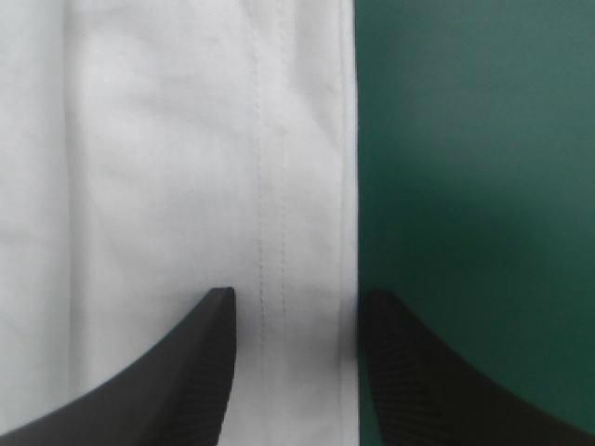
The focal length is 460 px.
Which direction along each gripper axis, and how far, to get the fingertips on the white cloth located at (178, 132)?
You'd move 30 millimetres left, 50 millimetres up and 7 millimetres forward.
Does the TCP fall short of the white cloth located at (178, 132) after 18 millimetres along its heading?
no
